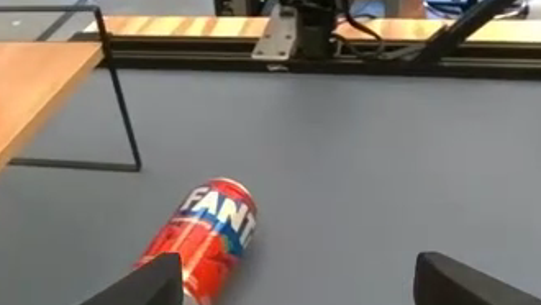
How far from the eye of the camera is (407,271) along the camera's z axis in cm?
42.3

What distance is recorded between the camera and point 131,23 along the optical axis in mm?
850

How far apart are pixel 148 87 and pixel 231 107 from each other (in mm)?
130

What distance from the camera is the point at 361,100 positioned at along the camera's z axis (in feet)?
2.092

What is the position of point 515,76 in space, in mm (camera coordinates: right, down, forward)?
(294, -91, 653)

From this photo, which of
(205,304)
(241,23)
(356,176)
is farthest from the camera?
(241,23)

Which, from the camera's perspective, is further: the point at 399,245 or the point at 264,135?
the point at 264,135

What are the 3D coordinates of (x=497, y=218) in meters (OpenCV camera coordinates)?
(0.198, 0.058, 0.467)

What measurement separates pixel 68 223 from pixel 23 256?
5.0 cm

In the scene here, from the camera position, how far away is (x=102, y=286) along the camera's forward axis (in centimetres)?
42.5

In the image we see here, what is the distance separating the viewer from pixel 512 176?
51.2cm

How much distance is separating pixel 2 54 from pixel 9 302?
21.5 cm

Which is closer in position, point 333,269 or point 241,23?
point 333,269

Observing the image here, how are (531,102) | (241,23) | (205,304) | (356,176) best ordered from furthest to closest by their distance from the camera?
1. (241,23)
2. (531,102)
3. (356,176)
4. (205,304)

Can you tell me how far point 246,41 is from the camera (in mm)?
753

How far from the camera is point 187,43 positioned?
0.747 m

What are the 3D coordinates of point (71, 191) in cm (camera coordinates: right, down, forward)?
(-20.3, 3.9, 53.0)

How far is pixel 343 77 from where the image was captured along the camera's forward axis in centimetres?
68.4

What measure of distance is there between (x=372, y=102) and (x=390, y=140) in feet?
0.257

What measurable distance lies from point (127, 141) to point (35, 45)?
0.506ft

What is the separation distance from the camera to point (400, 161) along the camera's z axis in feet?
1.770

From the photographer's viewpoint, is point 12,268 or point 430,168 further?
point 430,168

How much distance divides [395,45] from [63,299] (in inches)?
19.67
